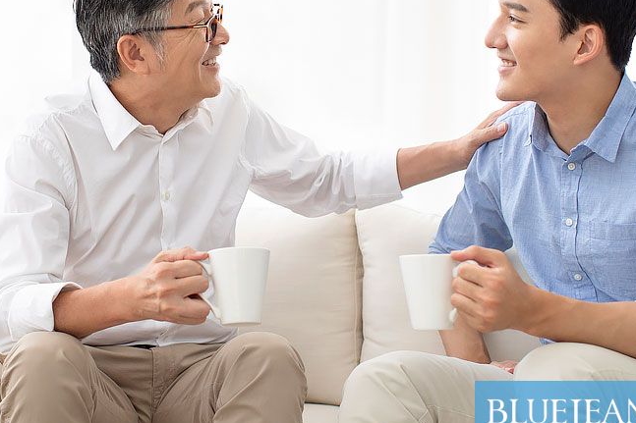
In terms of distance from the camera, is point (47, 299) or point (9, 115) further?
point (9, 115)

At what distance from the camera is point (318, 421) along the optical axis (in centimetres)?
205

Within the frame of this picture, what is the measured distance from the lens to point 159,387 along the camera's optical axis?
6.07 feet

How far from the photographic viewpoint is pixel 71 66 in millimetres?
3059

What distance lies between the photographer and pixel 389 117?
2754 mm

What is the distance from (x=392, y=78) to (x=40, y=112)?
45.1 inches

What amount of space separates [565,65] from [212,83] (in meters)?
0.63

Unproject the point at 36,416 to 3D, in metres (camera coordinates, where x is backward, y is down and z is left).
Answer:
(-1.55, 0.31, 0.42)

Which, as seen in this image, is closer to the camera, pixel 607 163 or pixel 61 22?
pixel 607 163

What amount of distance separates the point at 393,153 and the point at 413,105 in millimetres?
637

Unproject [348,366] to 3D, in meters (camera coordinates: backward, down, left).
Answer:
(-2.26, 0.33, -0.06)

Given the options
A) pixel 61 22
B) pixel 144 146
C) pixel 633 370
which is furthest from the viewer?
pixel 61 22

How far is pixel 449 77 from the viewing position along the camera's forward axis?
109 inches

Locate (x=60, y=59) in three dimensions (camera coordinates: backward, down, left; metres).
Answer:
(-3.07, -0.46, 0.77)

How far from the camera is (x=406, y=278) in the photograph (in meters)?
1.43

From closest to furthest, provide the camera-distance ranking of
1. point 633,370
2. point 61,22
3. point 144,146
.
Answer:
1. point 633,370
2. point 144,146
3. point 61,22

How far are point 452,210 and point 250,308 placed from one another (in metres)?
0.69

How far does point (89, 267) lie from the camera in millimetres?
1911

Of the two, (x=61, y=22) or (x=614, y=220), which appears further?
(x=61, y=22)

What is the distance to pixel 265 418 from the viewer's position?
1.64 meters

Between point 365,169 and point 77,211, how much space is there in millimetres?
593

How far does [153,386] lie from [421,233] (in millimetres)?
721

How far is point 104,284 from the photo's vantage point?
167cm
